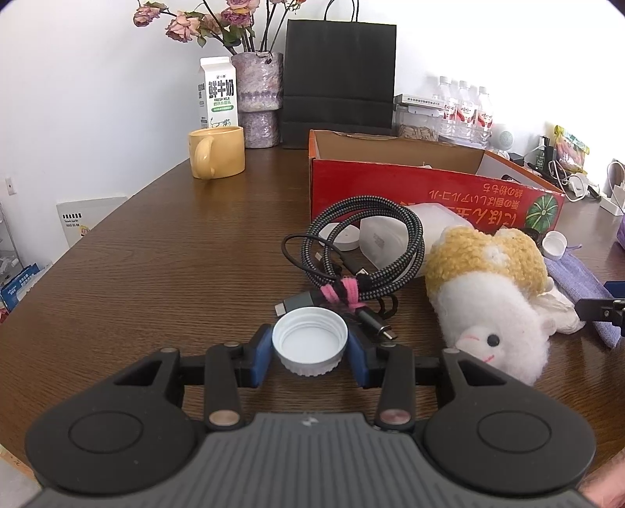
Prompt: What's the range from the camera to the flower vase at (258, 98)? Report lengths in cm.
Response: 58.4

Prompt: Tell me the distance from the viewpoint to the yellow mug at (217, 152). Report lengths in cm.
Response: 42.2

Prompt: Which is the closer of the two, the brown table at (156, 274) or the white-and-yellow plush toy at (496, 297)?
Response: white-and-yellow plush toy

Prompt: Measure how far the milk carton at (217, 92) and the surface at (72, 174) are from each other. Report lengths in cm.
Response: 73.9

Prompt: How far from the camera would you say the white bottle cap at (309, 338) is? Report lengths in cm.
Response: 14.6

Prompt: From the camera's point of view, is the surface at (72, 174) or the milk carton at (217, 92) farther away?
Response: surface at (72, 174)

